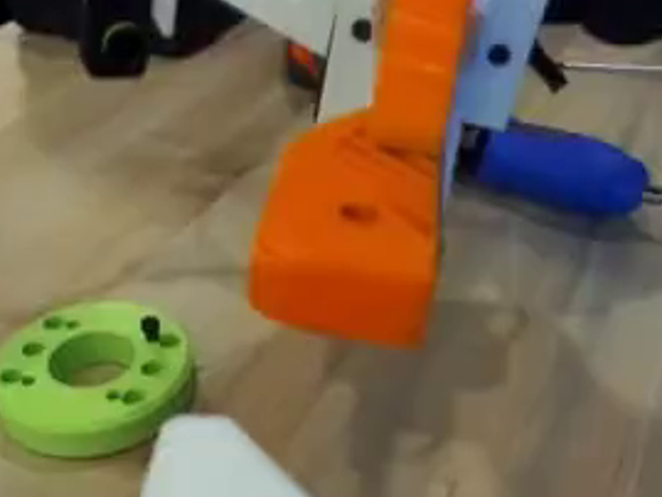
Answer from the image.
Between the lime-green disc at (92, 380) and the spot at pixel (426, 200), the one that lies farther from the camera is the lime-green disc at (92, 380).
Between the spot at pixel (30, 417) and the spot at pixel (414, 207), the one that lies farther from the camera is the spot at pixel (30, 417).
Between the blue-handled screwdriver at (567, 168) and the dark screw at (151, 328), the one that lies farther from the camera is the blue-handled screwdriver.
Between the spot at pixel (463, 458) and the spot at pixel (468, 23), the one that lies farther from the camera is the spot at pixel (463, 458).
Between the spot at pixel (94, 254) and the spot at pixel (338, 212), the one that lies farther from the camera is the spot at pixel (94, 254).
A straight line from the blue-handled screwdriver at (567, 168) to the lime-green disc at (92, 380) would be 29 centimetres long.
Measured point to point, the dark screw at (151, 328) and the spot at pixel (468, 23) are 23 centimetres apart.
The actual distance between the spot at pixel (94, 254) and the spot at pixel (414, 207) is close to 35 centimetres.
